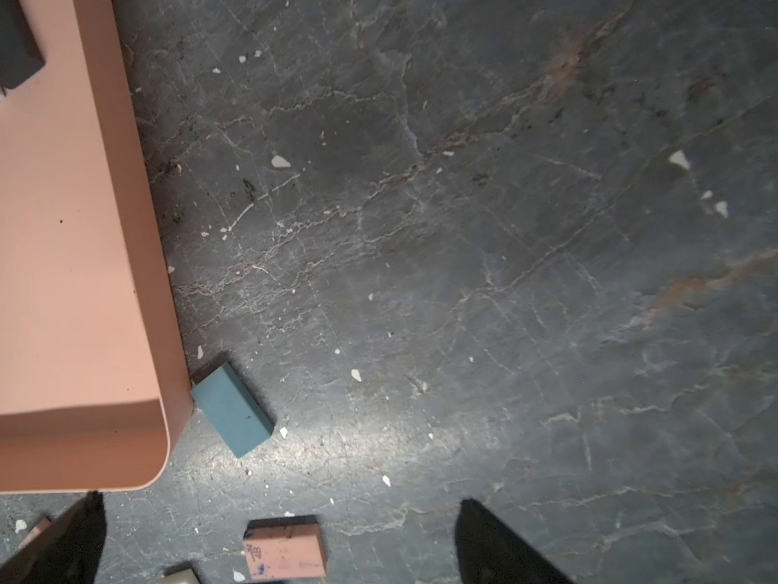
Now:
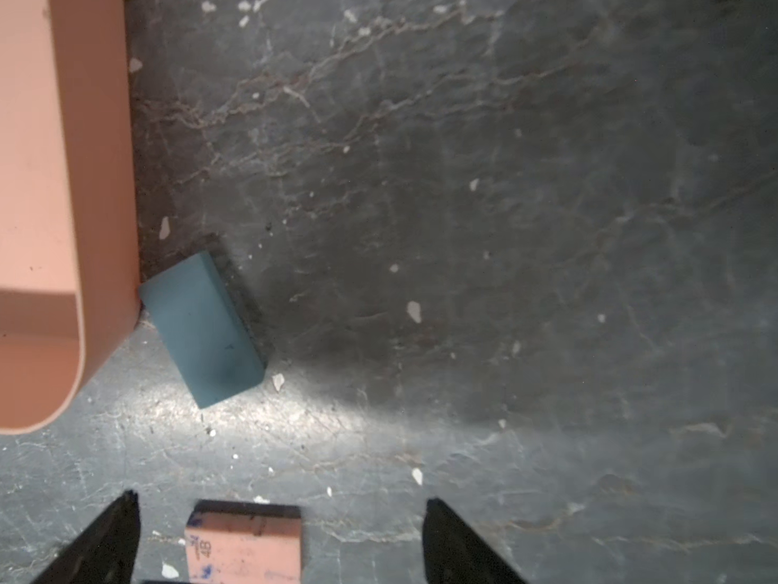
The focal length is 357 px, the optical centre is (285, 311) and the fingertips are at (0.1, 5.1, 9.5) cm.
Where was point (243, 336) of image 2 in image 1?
[256, 408]
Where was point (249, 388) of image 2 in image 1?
[266, 439]
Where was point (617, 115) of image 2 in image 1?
[441, 246]
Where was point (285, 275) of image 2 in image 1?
[274, 367]
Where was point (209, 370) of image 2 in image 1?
[239, 433]
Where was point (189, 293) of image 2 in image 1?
[219, 388]
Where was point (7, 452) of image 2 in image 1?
[124, 507]
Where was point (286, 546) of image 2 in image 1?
[308, 542]
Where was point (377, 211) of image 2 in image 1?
[319, 321]
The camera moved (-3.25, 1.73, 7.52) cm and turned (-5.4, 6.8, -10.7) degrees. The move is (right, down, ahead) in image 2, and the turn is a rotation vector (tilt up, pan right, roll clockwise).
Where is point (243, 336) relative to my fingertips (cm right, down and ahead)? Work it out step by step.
In image 1: (256, 408)
Lens distortion: small
With the camera's turn undone = (256, 408) rotated by (5.4, -6.8, 10.7) degrees = (199, 363)
Shift in x = 199 - 243 = -44 px
Pixels from centre = 199 - 285 = -86 px
Depth = (focal length · move right - pixels from centre · move ahead) / shift = (357 · (-3.25) - (-86) · 7.52) / (-44) = (-1160.25 - (-646.72)) / (-44) = -513.53 / (-44) = 11.7 cm
Right of the camera = (x - centre x) · depth / focal length = (243 - 285) · 11.7 / 357 = -1.4 cm
Down from the camera = (y - centre y) · depth / focal length = (336 - 311) · 11.7 / 357 = 0.8 cm
Offset = (right, down, depth) - fingertips = (-1.4, 0.8, 11.7) - (0.1, 5.1, 9.5) = (-1.5, -4.3, 2.2) cm
Between the fingers? no
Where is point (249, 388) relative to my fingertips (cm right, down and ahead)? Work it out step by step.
In image 1: (266, 439)
Lens distortion: small
With the camera's turn undone = (266, 439) rotated by (5.4, -6.8, 10.7) degrees = (204, 395)
Shift in x = 204 - 249 = -45 px
Pixels from centre = 204 - 285 = -81 px
Depth = (focal length · move right - pixels from centre · move ahead) / shift = (357 · (-3.25) - (-81) · 7.52) / (-45) = (-1160.25 - (-609.12)) / (-45) = -551.13 / (-45) = 12.2 cm
Right of the camera ≈ -1.2 cm
Down from the camera ≈ 2.4 cm
Offset = (right, down, depth) - fingertips = (-1.2, 2.4, 12.2) - (0.1, 5.1, 9.5) = (-1.3, -2.7, 2.7) cm
Between the fingers? no
